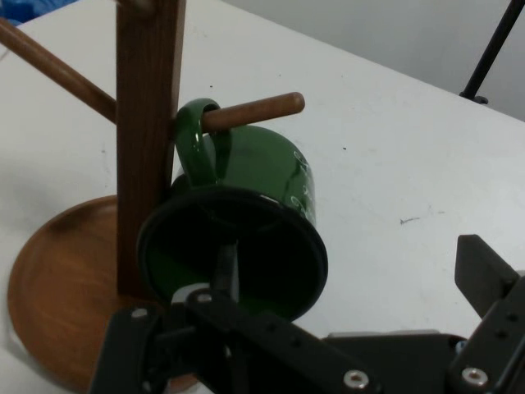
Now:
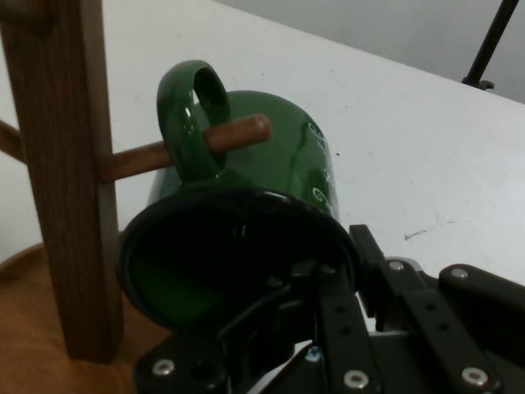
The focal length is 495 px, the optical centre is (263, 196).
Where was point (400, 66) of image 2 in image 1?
[404, 76]
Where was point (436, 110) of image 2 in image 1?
[435, 116]
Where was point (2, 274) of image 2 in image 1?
[61, 223]
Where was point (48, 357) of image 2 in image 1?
[100, 290]
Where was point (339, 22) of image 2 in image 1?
[350, 34]
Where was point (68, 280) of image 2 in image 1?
[131, 219]
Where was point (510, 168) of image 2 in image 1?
[497, 171]
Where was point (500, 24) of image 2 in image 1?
[499, 43]
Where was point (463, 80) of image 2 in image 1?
[461, 94]
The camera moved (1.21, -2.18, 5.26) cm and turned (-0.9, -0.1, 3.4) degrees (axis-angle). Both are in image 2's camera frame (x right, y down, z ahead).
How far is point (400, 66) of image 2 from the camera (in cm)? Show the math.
In image 1: (404, 76)
Lens distortion: small
With the camera's turn undone = (404, 76) rotated by (0.9, 0.1, -3.4) degrees = (398, 59)
Parallax in y = 59 - 66 = -7 px, too small to triangulate
Estimated depth ≈ 55.3 cm
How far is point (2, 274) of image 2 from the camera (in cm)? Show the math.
In image 1: (61, 223)
Lens distortion: small
With the camera's turn undone = (61, 223) rotated by (0.9, 0.1, -3.4) degrees = (64, 227)
Parallax in x = 64 - 2 = 62 px
Pixels from centre = 64 - 263 = -199 px
Depth = (focal length * move right - pixels from centre * move ahead) / parallax = (495 * 1.21 - (-199) * 5.26) / 62 = (598.95 - (-1046.74)) / 62 = 1645.69 / 62 = 26.5 cm
